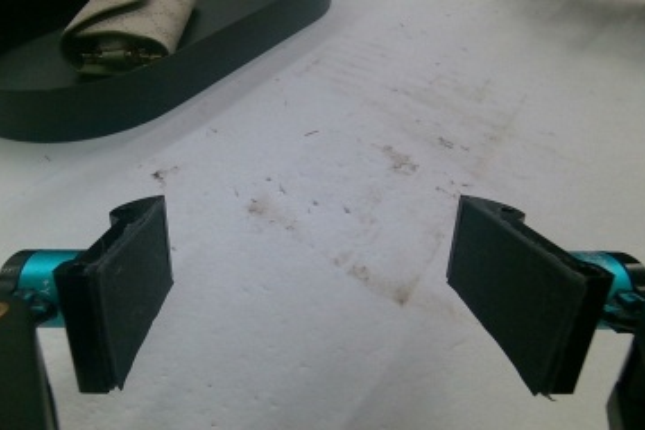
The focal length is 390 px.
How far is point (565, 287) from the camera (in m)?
0.068
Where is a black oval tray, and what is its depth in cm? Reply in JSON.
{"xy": [8, 79], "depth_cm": 23.1}
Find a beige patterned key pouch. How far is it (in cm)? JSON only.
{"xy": [120, 33], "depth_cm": 21.9}
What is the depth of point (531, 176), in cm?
18.7
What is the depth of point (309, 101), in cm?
22.4
